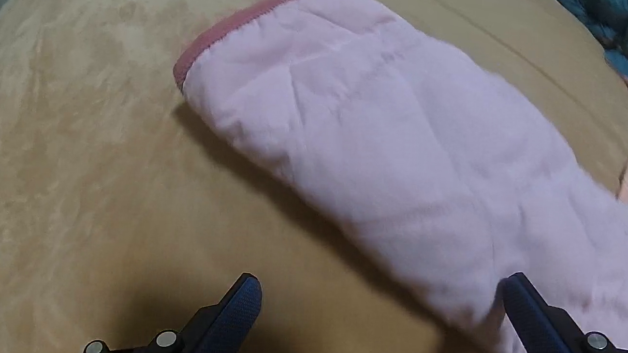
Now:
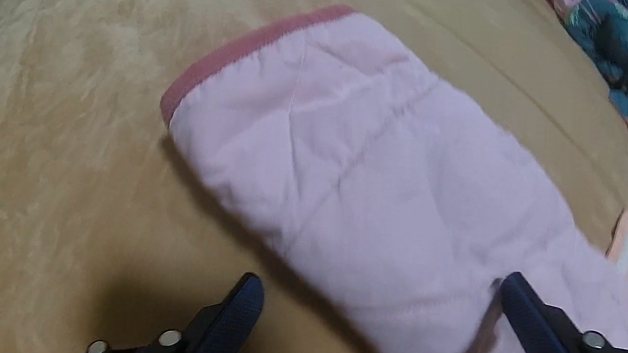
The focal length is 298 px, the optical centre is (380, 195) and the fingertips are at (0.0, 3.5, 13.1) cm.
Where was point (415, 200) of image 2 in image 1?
[410, 123]
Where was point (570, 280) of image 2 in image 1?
[579, 205]
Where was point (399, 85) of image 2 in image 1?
[388, 39]
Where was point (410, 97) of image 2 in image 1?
[398, 48]
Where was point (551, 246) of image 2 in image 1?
[555, 176]
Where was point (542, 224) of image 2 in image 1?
[541, 149]
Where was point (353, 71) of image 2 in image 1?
[344, 30]
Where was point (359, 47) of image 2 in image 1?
[348, 11]
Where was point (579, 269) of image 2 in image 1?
[587, 196]
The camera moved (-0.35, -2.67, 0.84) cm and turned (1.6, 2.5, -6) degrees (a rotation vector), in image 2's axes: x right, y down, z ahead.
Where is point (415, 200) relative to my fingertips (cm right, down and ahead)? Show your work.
Match in image 1: (410, 123)
Lens distortion: small
Without the rotation = (410, 123) rotated by (-1.6, -2.5, 6) degrees = (404, 135)
Disparity in y = 135 − 200 = -65 px
Pixels from centre = 135 − 195 = -60 px
Depth = (focal length × move down − pixels from centre × move ahead) / disparity = (298 × (-2.67) − (-60) × 0.84) / (-65) = (-795.66 − (-50.4)) / (-65) = -745.26 / (-65) = 11.5 cm
Right of the camera = (x − centre x) × depth / focal length = (415 − 380) × 11.5 / 298 = 1.4 cm
Down from the camera = (y − centre y) × depth / focal length = (200 − 195) × 11.5 / 298 = 0.2 cm
From the fingertips = (right, down, depth) − fingertips = (1.4, 0.2, 11.5) − (0.0, 3.5, 13.1) = (1.4, -3.3, -1.6) cm
Between the fingers? no
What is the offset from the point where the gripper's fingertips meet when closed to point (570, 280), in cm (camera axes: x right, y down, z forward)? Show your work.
Match in image 1: (579, 205)
Lens distortion: too large to triangulate
Depth ≈ 14.6 cm
Right of the camera ≈ 11.3 cm
Down from the camera ≈ 5.1 cm
From the fingertips = (right, down, depth) − fingertips = (11.3, 5.1, 14.6) − (0.0, 3.5, 13.1) = (11.3, 1.6, 1.5) cm
Between the fingers? no
